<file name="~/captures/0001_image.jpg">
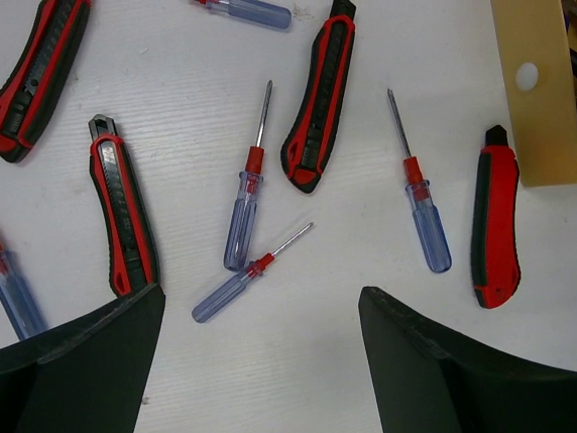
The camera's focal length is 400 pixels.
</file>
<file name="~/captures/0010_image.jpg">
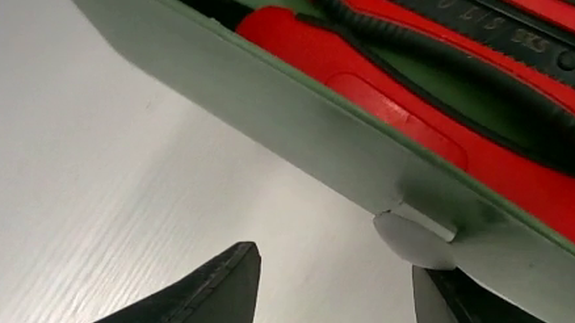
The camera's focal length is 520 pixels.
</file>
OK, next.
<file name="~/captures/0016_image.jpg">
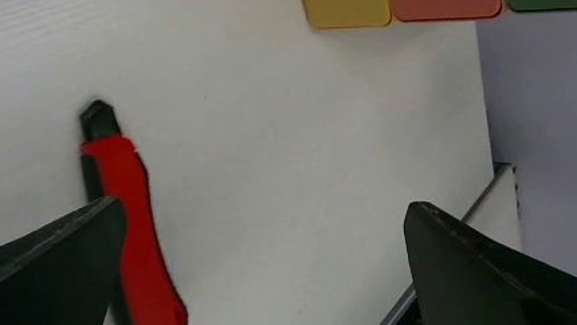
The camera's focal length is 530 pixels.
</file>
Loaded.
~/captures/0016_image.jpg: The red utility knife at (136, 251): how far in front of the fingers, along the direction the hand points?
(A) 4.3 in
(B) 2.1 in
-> (B) 2.1 in
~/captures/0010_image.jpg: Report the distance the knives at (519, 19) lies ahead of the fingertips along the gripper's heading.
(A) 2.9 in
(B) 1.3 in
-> (B) 1.3 in
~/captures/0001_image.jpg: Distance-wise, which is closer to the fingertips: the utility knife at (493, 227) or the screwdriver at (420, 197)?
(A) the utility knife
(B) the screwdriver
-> (B) the screwdriver
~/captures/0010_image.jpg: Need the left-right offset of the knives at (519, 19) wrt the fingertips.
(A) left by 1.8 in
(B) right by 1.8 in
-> (B) right by 1.8 in
